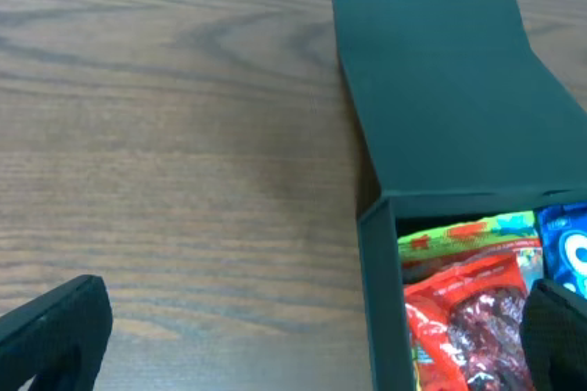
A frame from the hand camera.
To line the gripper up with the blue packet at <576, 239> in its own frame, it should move 20.0 cm right and 14.3 cm down.
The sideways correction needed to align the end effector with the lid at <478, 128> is 13.1 cm right.
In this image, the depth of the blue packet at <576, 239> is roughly 33.9 cm.
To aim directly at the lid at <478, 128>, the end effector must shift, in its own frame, down.
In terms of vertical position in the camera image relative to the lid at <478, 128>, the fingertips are further down.
